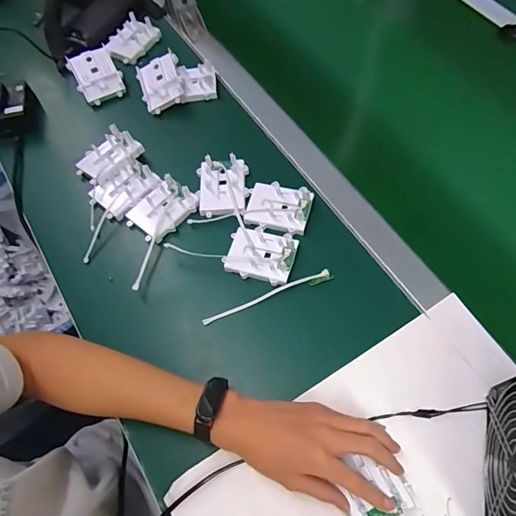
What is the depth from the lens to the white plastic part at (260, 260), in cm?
50.7
